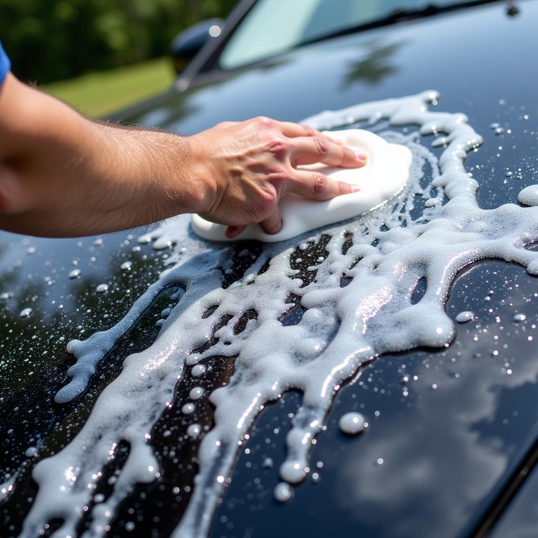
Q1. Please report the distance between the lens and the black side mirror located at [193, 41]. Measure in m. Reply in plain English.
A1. The z-distance from the camera to the black side mirror located at [193, 41] is 2.979 m.

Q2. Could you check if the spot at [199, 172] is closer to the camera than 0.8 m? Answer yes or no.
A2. no

